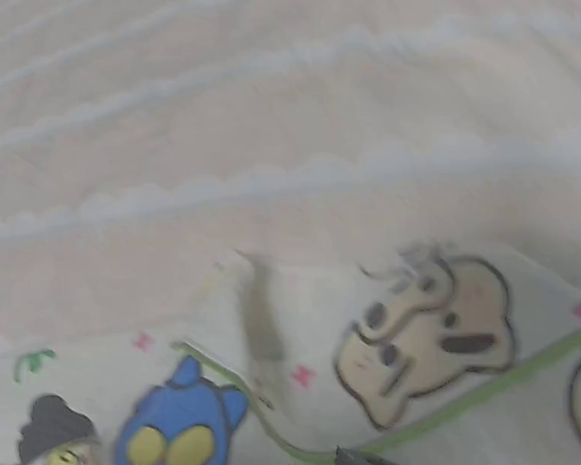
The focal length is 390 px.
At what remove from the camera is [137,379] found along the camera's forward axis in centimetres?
13.1

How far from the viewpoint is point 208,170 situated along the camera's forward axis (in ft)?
0.612

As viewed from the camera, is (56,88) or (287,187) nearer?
(287,187)

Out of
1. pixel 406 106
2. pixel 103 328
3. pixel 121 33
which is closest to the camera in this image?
pixel 103 328

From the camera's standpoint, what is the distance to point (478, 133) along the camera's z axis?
0.174m

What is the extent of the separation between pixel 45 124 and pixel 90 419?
203 mm

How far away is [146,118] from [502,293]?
189mm

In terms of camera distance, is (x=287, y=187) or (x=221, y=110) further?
(x=221, y=110)

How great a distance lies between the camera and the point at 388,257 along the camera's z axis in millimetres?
157

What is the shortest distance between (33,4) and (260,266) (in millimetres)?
387

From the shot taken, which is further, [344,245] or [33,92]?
[33,92]

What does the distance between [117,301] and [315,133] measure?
4.74 inches

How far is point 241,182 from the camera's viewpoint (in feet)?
0.593

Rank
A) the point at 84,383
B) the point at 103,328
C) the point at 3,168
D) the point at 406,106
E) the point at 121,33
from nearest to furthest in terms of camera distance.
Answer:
the point at 84,383
the point at 103,328
the point at 406,106
the point at 3,168
the point at 121,33

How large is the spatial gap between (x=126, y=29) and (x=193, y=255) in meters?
0.196

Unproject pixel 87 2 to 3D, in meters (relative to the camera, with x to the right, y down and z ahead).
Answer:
(-0.162, -0.210, 0.287)

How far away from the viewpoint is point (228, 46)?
0.729ft

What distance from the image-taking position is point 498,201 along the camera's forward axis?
0.160 meters

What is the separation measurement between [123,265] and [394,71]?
162mm

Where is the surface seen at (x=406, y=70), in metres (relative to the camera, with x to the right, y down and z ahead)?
(0.060, -0.077, 0.193)

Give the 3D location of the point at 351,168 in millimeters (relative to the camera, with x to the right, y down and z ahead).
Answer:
(27, -27, 175)

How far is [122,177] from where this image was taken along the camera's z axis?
19.4cm

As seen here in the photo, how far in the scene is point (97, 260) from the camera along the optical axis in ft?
0.574
